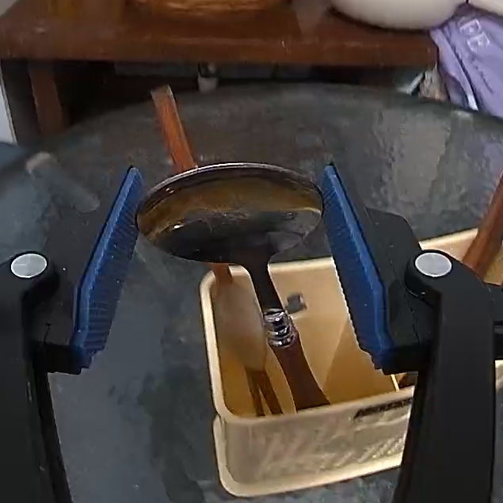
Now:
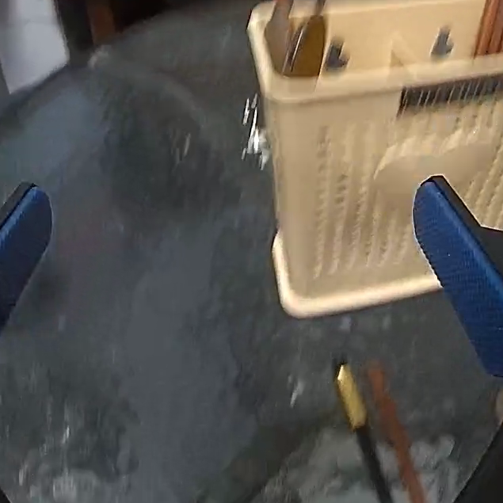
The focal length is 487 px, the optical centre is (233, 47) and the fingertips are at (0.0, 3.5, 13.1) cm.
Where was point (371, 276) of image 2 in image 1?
[311, 467]
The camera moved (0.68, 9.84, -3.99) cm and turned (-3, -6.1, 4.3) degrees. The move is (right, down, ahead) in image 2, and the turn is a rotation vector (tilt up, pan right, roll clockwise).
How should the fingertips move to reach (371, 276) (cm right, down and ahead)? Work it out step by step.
Same point in image 1: (311, 467)
Lens distortion: too large to triangulate
Depth ≈ 23.4 cm
Right of the camera ≈ 7.4 cm
Down from the camera ≈ 12.3 cm
From the fingertips = (right, down, depth) - fingertips = (7.4, 12.3, 23.4) - (0.0, 3.5, 13.1) = (7.4, 8.8, 10.3) cm
Would closing now pinch that exact spot? no
